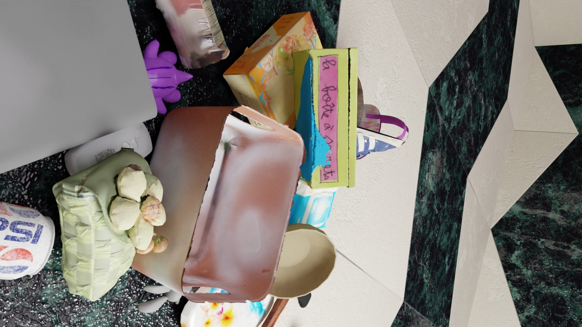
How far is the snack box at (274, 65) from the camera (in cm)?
75.5
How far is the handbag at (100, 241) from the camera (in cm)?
50.1
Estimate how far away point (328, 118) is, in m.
0.647
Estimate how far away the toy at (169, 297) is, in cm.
65.4
